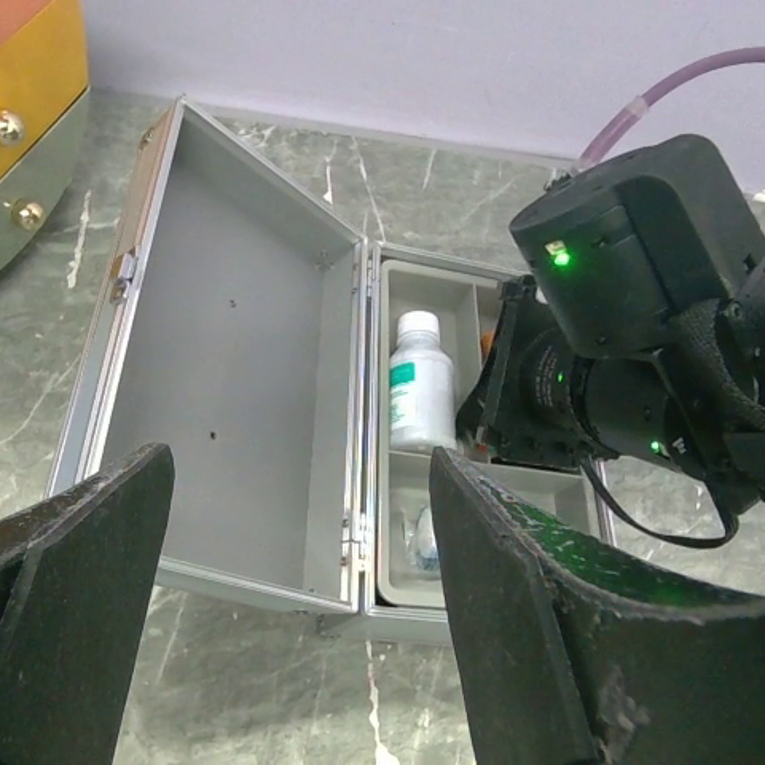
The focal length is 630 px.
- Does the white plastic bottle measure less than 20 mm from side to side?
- no
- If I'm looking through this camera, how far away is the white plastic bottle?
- 396 mm
